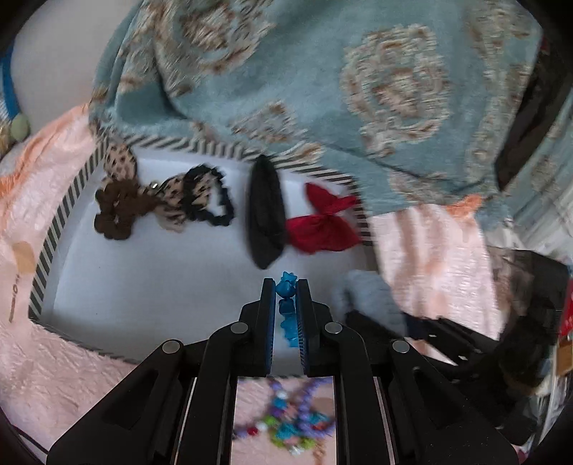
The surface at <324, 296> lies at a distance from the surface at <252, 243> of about nine centimetres.
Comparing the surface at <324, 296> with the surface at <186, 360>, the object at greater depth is the surface at <324, 296>.
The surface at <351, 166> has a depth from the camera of thirty-two centimetres.
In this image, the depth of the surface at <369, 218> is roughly twenty-four centimetres.
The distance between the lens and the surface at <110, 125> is twenty-one centimetres.
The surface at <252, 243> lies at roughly twenty centimetres from the camera.
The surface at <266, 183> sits twenty-one centimetres from the camera.
